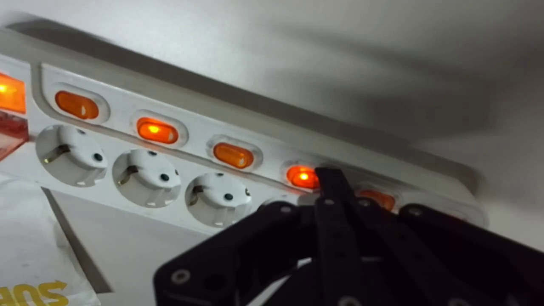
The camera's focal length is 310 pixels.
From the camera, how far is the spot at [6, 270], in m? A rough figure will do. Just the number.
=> 0.27
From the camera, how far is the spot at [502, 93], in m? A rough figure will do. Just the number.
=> 0.18
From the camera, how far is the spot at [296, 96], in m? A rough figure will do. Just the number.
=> 0.19
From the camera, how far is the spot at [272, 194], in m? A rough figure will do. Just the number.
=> 0.18
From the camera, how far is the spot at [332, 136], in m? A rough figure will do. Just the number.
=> 0.20
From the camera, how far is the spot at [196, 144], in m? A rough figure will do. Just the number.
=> 0.17
